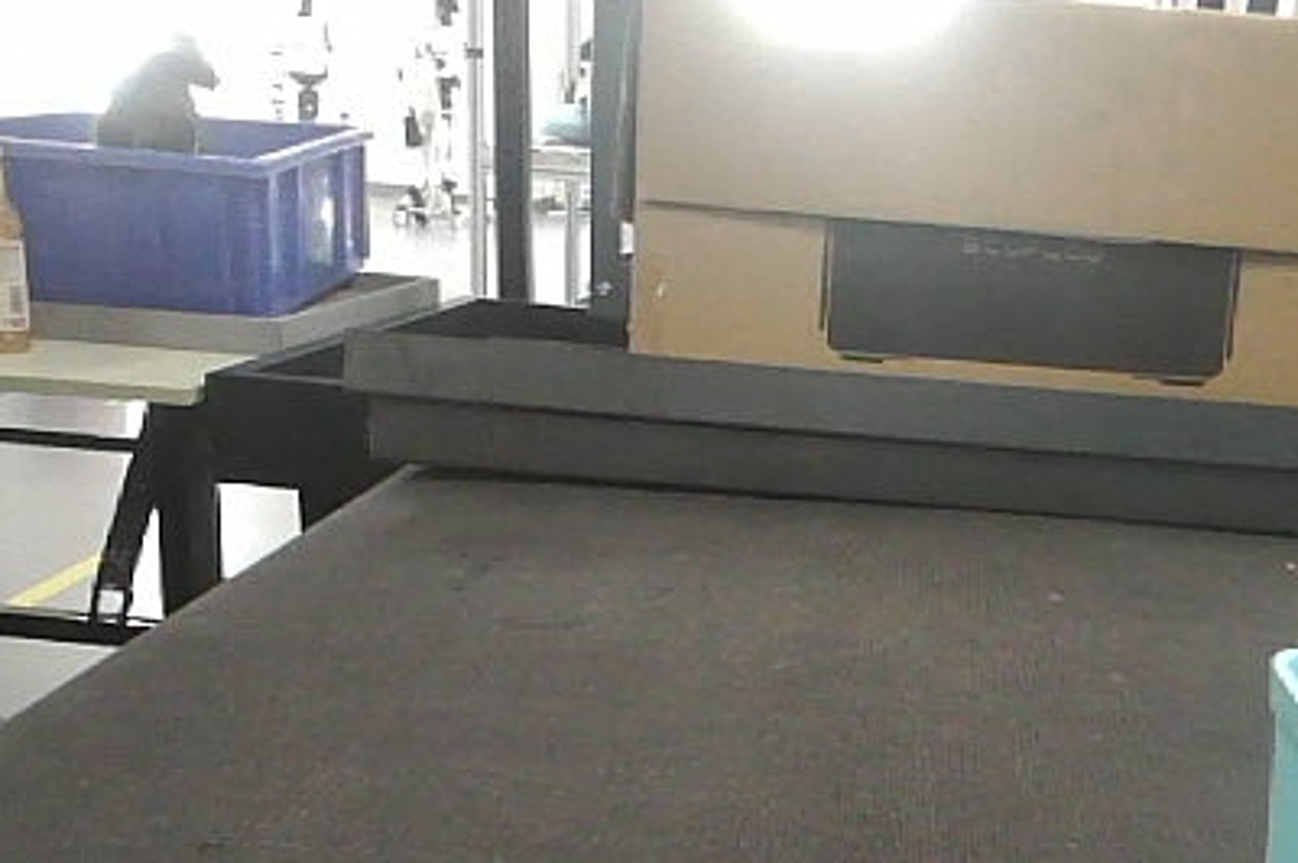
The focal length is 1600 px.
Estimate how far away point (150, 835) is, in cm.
51.2
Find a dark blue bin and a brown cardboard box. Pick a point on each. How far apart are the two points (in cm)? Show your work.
Dark blue bin: pixel (248, 228), depth ~ 142.1 cm
Brown cardboard box: pixel (1062, 150), depth ~ 92.0 cm
Gap across the image ~ 66.7 cm
Depth gap = 142.1 - 92.0 = 50.1 cm
Straight-line distance = sqrt(gap across the image**2 + depth gap**2) = sqrt(66.7**2 + 50.1**2) = 83.4 cm
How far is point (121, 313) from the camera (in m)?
1.430
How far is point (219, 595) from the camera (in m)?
0.752
